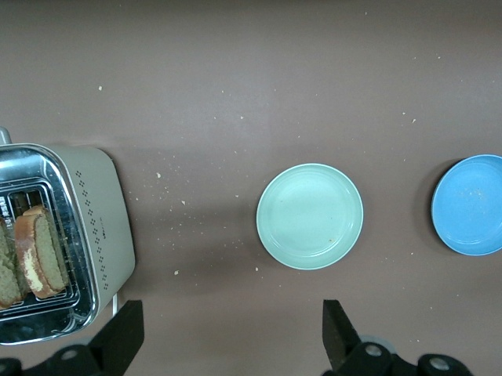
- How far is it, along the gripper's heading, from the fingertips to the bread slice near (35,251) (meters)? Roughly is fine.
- 0.16 m
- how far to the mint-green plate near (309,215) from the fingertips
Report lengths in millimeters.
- 424 mm
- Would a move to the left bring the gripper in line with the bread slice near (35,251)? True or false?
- true
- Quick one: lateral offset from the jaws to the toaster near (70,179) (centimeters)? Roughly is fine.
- 22 cm to the left
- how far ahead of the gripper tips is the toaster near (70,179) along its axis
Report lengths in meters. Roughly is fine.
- 0.21 m
